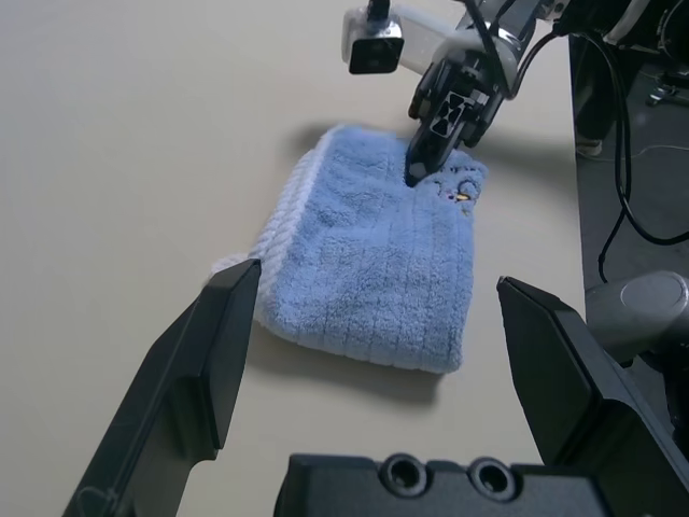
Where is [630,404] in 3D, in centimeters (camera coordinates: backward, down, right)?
(-7.5, 2.5, 5.0)

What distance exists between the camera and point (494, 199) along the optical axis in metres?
0.346

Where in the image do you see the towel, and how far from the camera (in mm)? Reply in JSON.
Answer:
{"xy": [355, 242], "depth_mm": 258}

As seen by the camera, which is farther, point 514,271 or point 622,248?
point 622,248

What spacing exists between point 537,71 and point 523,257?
31.0 centimetres

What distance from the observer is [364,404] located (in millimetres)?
230

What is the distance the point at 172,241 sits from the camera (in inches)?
11.32

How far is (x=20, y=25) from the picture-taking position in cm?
43.4

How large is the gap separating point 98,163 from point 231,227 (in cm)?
13.1

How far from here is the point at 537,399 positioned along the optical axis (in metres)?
0.099

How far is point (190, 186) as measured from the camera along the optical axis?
12.72 inches

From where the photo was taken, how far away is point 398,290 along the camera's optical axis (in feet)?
0.765

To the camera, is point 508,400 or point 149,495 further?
point 508,400

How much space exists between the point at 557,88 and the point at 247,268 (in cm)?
48.7

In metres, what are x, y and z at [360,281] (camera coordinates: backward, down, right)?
(-0.237, 0.012, 0.008)

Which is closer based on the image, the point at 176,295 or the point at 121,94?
the point at 176,295

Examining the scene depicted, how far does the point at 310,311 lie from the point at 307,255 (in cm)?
3.9

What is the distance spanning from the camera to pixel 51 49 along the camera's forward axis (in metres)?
0.413
